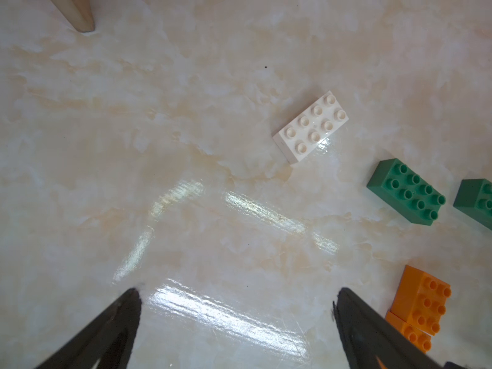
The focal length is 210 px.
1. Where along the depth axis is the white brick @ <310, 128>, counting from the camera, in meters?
0.186 meters.
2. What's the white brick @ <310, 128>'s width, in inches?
1.2 inches.
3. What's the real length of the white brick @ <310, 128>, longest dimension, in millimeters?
67 millimeters.
